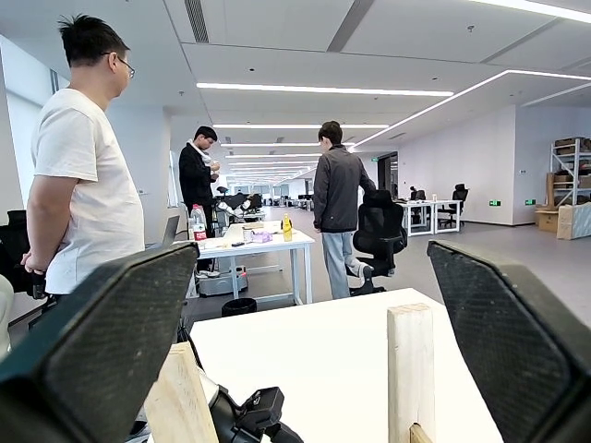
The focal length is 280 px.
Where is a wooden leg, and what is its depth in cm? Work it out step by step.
Pixel: (411, 374)
Opposite edges: (387, 373), (433, 373)
Span in pixels = 433 - 387 = 46 px
Real span ≈ 3.7 cm
Distance = focal length · real span / span in pixels = 280 · 3.7 / 46 = 22.5 cm
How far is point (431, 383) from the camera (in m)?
0.230
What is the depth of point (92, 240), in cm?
89.2
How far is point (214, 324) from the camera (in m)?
0.775
